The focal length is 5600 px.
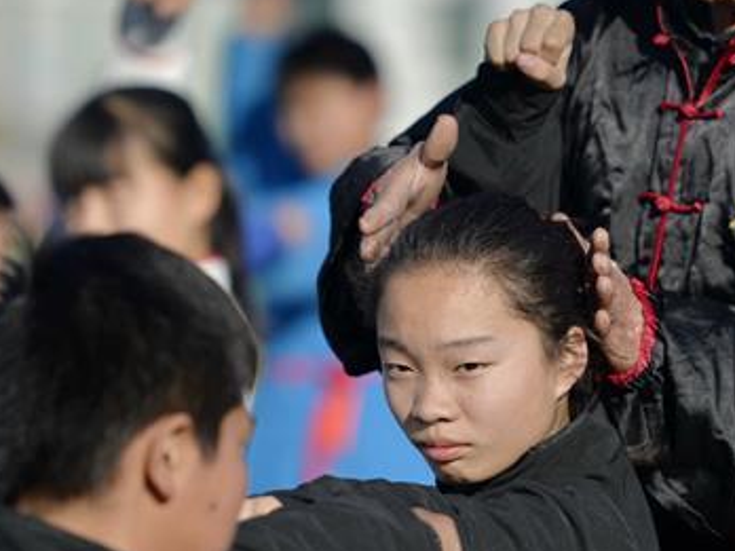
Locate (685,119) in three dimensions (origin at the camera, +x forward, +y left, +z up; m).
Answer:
(7.84, -0.45, 0.22)

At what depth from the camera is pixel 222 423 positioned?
226 inches

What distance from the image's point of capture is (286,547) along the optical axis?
591cm

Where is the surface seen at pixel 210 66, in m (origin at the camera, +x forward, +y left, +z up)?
(60.66, 1.70, 2.27)

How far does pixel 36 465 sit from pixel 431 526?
60 cm

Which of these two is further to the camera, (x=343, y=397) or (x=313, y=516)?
(x=343, y=397)

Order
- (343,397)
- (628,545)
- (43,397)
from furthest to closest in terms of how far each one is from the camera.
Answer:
(343,397), (628,545), (43,397)

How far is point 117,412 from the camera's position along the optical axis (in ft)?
18.5

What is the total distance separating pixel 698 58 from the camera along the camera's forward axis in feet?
26.0

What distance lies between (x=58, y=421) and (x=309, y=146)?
37.6ft

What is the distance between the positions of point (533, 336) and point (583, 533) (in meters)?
0.41

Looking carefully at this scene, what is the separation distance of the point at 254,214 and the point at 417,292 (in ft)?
33.8

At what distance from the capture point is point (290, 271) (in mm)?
16500

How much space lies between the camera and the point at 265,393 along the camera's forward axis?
55.2 ft

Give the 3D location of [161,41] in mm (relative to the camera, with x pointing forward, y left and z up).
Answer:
(13672, 503, 572)

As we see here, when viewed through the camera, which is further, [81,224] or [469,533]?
[81,224]

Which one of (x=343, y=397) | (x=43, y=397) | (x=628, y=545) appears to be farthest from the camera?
(x=343, y=397)

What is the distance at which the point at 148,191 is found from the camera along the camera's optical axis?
11.5 metres

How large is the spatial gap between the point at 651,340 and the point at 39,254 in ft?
4.88

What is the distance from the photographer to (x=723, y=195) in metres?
7.74

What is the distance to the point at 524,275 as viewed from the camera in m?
6.94

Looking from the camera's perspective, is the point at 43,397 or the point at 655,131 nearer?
the point at 43,397

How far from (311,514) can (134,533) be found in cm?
41
